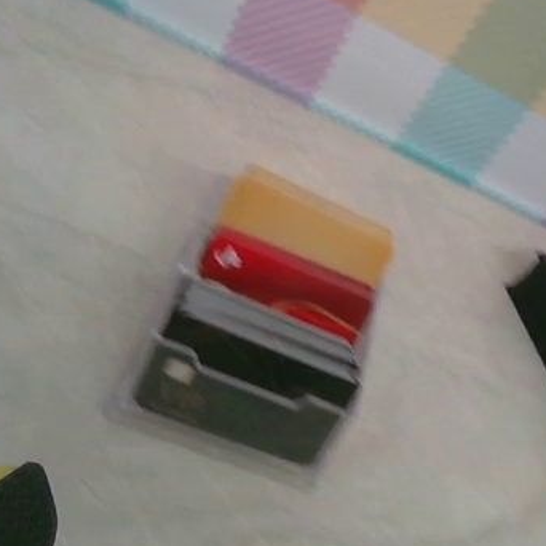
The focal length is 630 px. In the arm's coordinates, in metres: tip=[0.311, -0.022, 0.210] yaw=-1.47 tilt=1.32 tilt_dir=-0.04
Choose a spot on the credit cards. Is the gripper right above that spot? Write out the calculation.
Credit cards: at (283, 286)
Going straight down, the gripper lands: below the picture
Error right in the picture ~ 0.030 m
Error up in the picture ~ 0.178 m
Picture right, in the arm's axes = (cos(yaw), sin(yaw)) = (cos(-1.47), sin(-1.47)) = (0.101, -0.995)
Picture up, in the arm's axes = (-sin(yaw), cos(yaw)) = (0.995, 0.101)
Move = error right * picture right + error up * picture up = 0.030 * (0.101, -0.995) + 0.178 * (0.995, 0.101) = (0.180, -0.012) m
New position = tip + move = (0.311, -0.022) + (0.180, -0.012) = (0.491, -0.034) m
Length of the move = sqrt(0.180**2 + (-0.012)**2) = 0.180 m
Lined up (within 0.02 m)? 0.180 >= 0.02, so no
